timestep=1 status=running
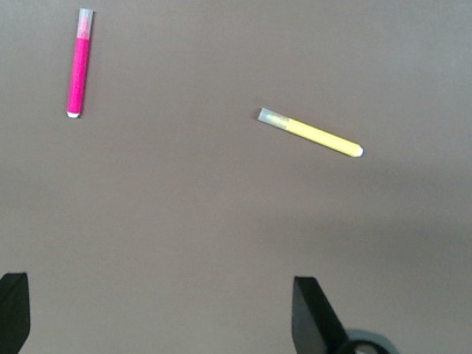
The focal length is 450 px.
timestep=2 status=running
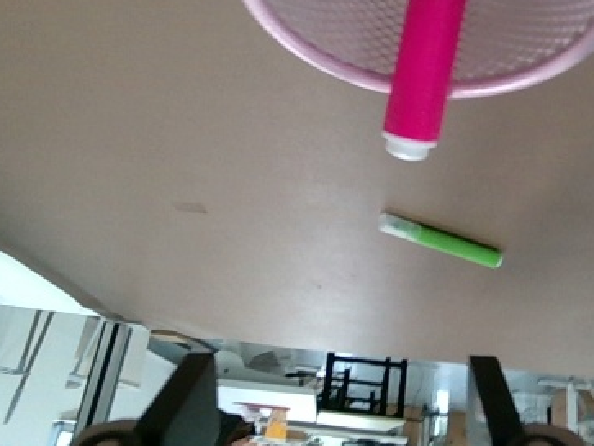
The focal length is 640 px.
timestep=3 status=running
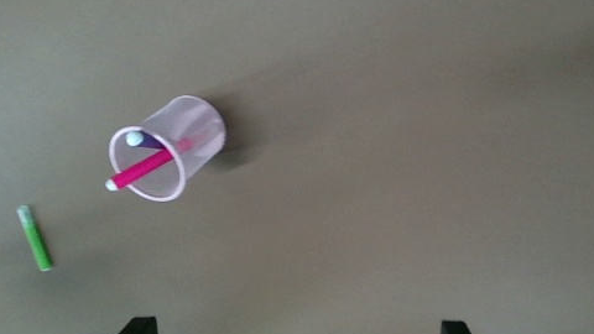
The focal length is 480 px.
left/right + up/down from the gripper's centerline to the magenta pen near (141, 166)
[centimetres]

left by 19.5 centimeters; up by 0.8 centimeters

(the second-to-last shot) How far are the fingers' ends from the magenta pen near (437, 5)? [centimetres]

around 9.9 centimeters

